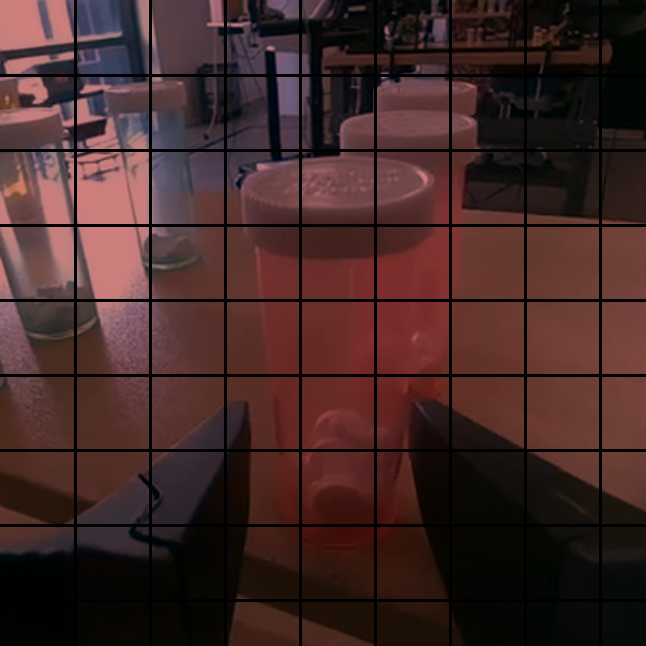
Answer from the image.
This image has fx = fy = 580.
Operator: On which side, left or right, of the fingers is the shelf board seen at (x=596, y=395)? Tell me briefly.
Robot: Right, as far as I can tell.
